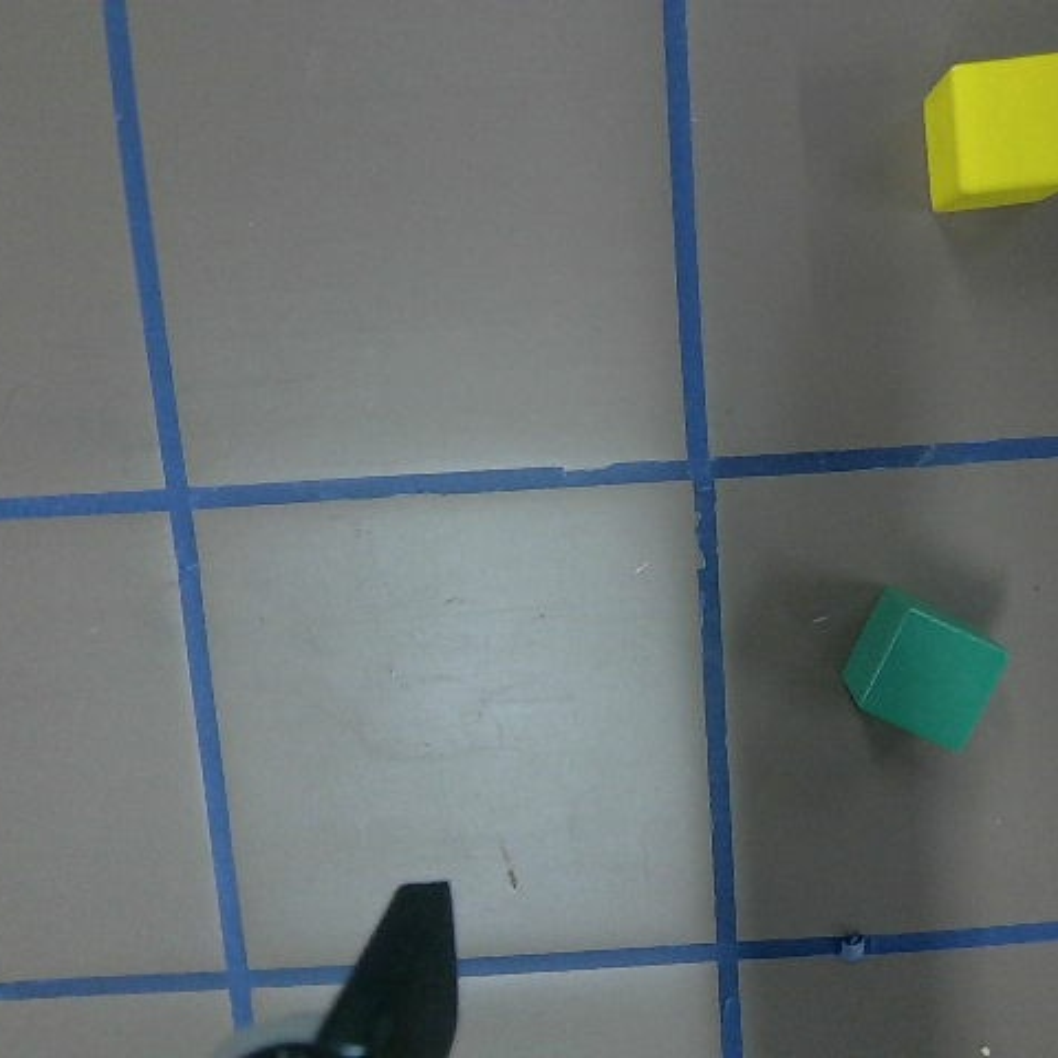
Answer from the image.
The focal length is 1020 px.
Input: Does a rightward nudge carry the green cube at (920, 671) away from the centre or toward the centre of the image?
Output: away from the centre
Input: If your eyes travel up the frame, which of the yellow cube at (1003, 115) or the green cube at (920, 671) is the final one they meet?
Output: the yellow cube
